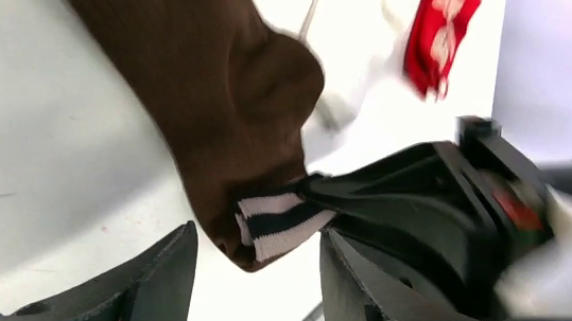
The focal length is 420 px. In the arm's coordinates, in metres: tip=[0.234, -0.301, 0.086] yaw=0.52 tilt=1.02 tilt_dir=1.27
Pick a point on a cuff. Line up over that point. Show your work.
Cuff: at (274, 227)
Going straight down, the gripper lands at: (142, 197)
Gap right in the picture ≈ 0.045 m
Gap up in the picture ≈ -0.016 m
Picture right, in the arm's axes = (cos(yaw), sin(yaw)) = (cos(0.52), sin(0.52)) = (0.868, 0.497)
Picture up, in the arm's axes = (-sin(yaw), cos(yaw)) = (-0.497, 0.868)
Move = gap right × picture right + gap up × picture up = 0.045 × (0.868, 0.497) + (-0.016) × (-0.497, 0.868) = (0.047, 0.008) m
New position = tip + move = (0.234, -0.301) + (0.047, 0.008) = (0.281, -0.293) m
Distance to move = √(0.047² + 0.008²) = 0.048 m
Lined up before the move (within 0.02 m)? 0.048 ≥ 0.02, so no
